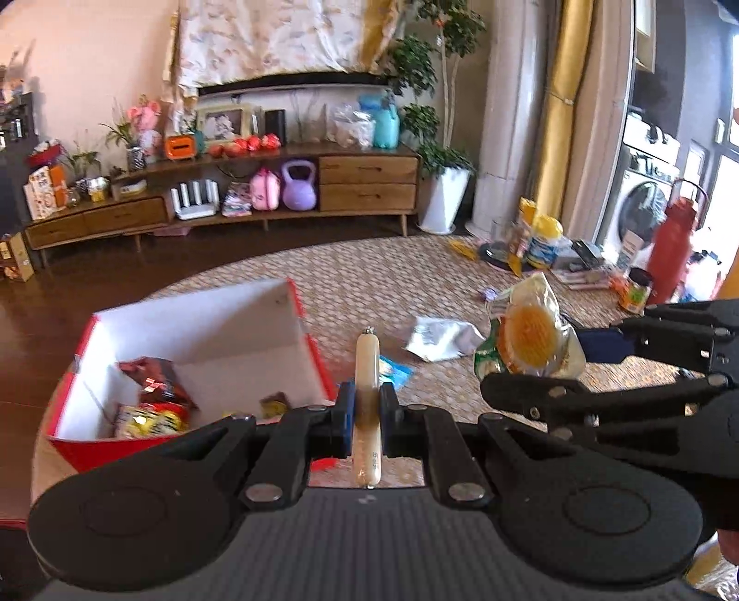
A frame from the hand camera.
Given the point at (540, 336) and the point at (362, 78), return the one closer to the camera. the point at (540, 336)
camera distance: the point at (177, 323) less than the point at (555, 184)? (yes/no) yes
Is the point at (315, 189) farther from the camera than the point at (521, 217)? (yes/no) yes
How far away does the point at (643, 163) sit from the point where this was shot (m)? 1.39 m
